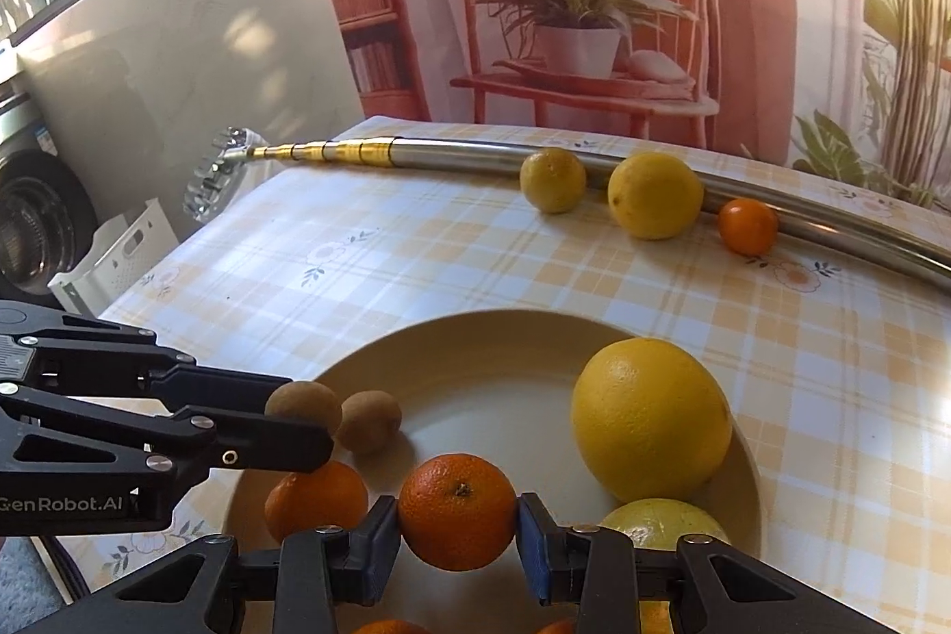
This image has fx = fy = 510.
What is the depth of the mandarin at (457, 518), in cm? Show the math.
Actual span ≈ 3.3 cm
Opposite edges: (457, 453), (457, 572)
Span in the image = 572 − 453 = 119 px
Distance = focal length × actual span / span in the image = 510 × 3.3 / 119 = 14.1 cm
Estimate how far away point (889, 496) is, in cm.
15.6
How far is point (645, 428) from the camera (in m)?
0.150
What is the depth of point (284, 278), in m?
0.350
